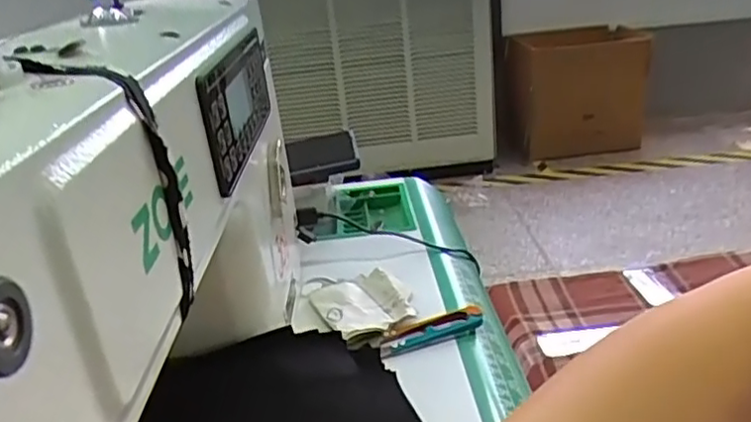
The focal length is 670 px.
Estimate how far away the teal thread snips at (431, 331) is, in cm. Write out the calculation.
Edges: (379, 350), (482, 315)
Actual size ≈ 7.2 cm
Apparent size = sqrt((482 - 379)^2 + (350 - 315)^2) = 109 px
Depth = focal length * actual size / apparent size = 670 * 7.2 / 109 = 44.3 cm
